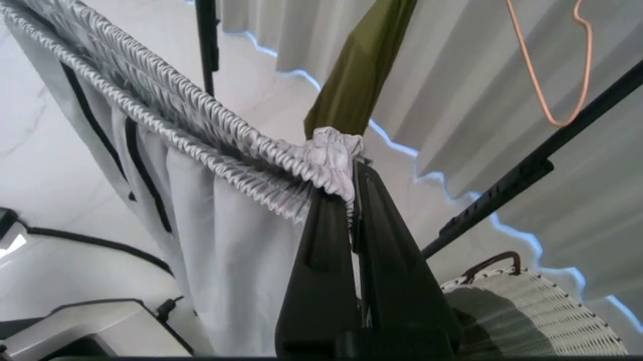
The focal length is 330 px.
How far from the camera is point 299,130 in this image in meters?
1.398

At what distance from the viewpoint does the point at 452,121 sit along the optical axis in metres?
1.194

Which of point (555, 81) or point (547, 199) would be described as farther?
point (547, 199)

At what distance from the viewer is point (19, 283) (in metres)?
0.858

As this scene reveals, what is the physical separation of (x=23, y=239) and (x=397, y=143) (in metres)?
1.358

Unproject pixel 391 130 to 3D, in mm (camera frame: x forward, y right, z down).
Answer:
(1439, 317, -219)

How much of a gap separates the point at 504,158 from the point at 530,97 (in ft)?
0.792

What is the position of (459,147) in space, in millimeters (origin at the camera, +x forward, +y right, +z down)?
(1241, 536, -125)

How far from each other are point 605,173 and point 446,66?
0.595 meters

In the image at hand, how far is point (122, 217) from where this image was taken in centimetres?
104.3

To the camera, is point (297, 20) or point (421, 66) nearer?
point (421, 66)

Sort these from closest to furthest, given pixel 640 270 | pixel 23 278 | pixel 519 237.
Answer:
pixel 23 278
pixel 640 270
pixel 519 237

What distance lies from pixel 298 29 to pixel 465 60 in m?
0.720

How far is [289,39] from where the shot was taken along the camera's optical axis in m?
1.449

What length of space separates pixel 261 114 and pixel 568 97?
3.555 feet

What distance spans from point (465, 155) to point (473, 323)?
0.608 m

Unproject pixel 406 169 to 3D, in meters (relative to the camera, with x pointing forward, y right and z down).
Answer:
(1.415, 0.377, -0.046)

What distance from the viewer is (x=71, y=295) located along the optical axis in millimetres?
876

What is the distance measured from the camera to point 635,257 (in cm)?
106.1

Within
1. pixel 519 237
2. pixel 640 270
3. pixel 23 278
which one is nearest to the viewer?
pixel 23 278

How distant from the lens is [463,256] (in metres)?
1.235

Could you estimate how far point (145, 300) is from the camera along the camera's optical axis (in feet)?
3.053
